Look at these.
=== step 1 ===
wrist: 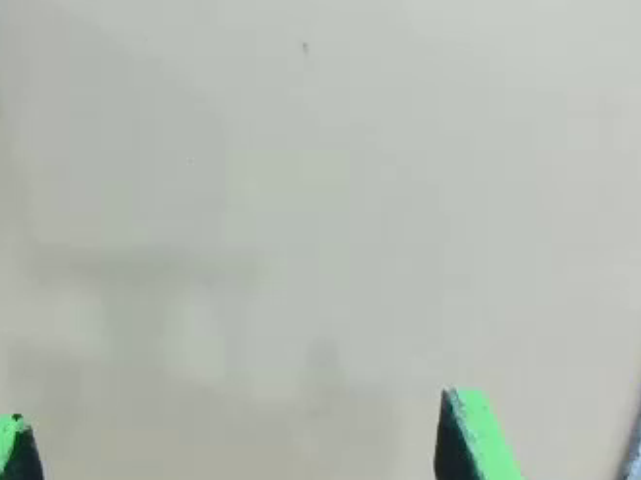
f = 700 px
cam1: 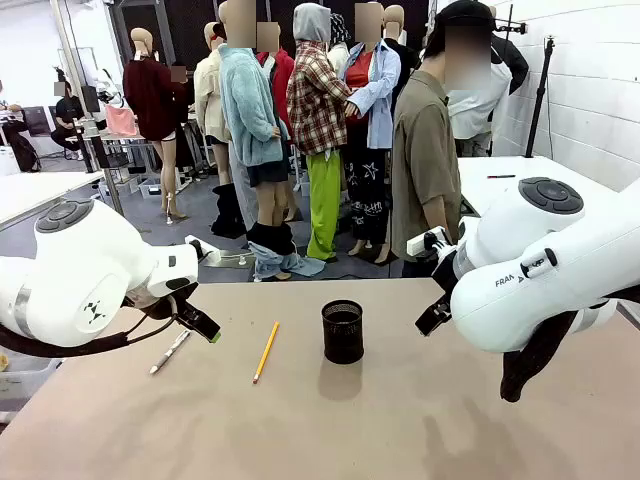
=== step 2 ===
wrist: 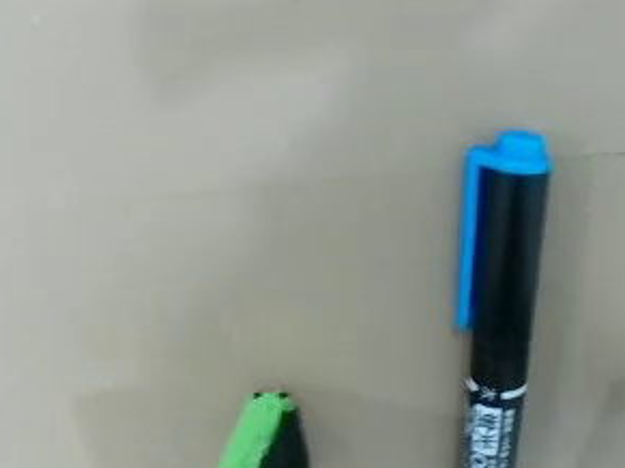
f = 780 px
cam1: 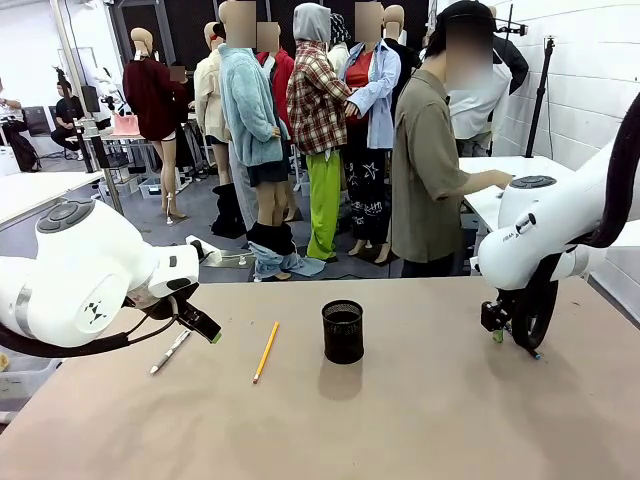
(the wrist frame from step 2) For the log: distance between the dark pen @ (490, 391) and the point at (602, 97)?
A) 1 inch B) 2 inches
B
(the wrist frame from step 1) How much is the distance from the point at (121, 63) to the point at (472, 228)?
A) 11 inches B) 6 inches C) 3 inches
B
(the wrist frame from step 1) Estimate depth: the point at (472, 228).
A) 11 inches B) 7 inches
A
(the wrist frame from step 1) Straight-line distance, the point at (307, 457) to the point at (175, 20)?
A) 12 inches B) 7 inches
B
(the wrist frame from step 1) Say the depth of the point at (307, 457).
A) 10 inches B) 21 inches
A
